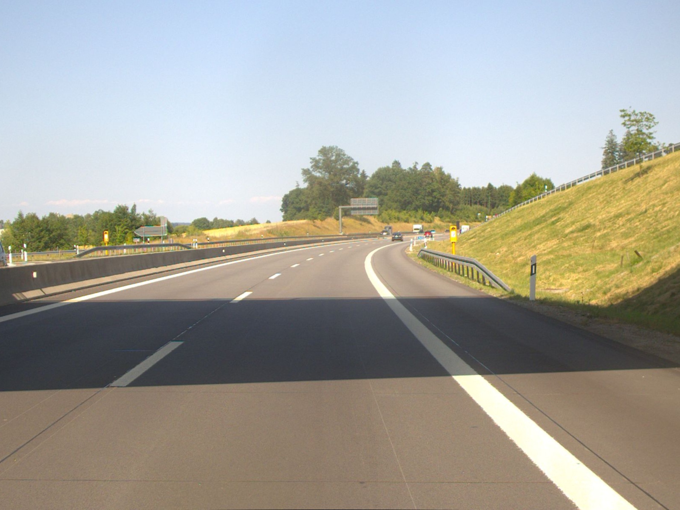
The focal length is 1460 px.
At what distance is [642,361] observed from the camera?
17934 millimetres

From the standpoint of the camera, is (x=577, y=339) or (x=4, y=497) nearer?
(x=4, y=497)

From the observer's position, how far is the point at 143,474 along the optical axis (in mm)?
9272

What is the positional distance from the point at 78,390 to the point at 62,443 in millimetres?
3666

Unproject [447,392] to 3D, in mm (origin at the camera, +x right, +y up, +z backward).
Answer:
(1053, -1341, -14328)

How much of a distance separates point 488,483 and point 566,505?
800 millimetres

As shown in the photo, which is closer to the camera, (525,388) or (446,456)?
(446,456)

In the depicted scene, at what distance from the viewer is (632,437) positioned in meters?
11.2

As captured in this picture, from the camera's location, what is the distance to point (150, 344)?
1978 cm

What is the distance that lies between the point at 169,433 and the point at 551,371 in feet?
21.5

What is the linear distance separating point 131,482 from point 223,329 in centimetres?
1422

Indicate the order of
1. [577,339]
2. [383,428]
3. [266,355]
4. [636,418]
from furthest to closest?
[577,339], [266,355], [636,418], [383,428]

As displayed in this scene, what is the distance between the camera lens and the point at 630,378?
52.0 ft

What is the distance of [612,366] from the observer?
17229mm

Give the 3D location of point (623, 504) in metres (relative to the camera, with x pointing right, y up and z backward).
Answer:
(1.67, -1.46, -8.61)

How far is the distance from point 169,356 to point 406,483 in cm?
935

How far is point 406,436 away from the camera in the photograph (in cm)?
1112

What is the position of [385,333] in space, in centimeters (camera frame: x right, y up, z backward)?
(71, -121, -2256)

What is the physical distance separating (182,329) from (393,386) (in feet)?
28.9

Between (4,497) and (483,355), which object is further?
(483,355)

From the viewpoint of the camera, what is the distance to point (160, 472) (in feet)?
30.8

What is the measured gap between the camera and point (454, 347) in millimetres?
19814

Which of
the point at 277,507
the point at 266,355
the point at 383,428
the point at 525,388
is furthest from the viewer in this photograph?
the point at 266,355
